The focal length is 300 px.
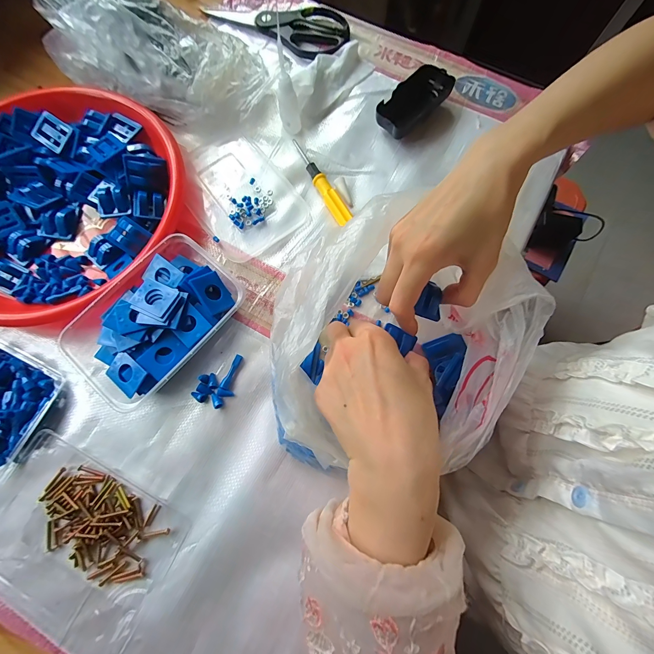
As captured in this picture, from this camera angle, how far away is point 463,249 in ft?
0.741

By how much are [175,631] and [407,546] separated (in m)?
0.248

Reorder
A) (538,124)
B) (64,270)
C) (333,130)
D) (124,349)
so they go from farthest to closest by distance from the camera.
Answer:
(333,130) → (64,270) → (124,349) → (538,124)

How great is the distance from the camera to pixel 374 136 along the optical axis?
0.402 metres

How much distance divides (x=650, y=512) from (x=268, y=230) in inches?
15.59

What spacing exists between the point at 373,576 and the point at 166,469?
0.230 m

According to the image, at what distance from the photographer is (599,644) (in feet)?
0.591

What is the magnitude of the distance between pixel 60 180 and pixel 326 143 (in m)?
0.329

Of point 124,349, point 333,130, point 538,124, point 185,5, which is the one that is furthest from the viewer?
point 185,5

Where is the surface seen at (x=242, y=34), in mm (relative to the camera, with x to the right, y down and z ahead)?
(-122, -424, 441)

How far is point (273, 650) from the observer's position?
0.264m

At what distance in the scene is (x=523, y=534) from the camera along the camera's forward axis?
9.97 inches

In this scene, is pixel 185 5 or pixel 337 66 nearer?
pixel 337 66

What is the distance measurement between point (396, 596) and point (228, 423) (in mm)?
212

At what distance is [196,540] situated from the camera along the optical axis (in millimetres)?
286

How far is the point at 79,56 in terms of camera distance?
1.192ft

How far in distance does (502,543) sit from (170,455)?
1.041 feet

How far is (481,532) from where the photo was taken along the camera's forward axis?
28.6 cm

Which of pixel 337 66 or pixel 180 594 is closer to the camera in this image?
pixel 180 594

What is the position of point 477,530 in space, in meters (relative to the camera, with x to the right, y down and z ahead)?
(0.144, 0.195, 0.292)

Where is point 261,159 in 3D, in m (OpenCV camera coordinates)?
(-0.084, -0.215, 0.390)

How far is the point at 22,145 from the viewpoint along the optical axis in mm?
376
